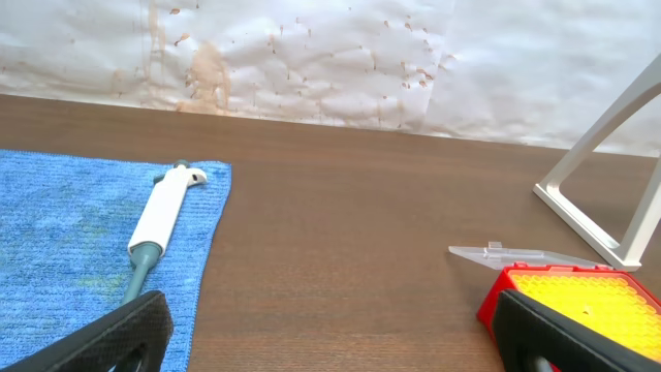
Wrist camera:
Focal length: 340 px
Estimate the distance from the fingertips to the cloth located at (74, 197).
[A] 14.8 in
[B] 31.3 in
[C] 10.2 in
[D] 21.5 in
A
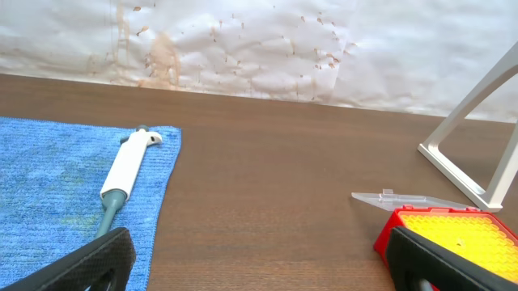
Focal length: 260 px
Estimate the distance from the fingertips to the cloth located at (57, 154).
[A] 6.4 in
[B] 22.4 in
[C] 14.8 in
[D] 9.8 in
C
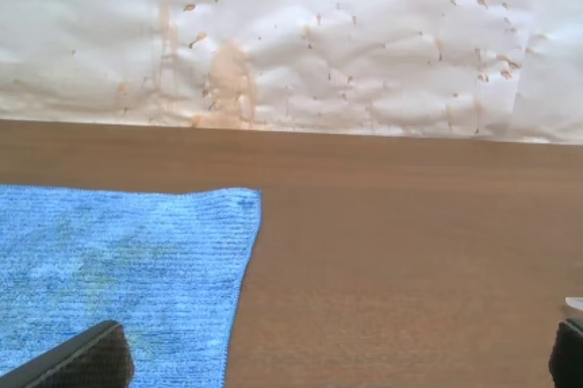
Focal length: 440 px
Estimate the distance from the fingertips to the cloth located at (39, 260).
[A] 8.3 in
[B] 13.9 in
B
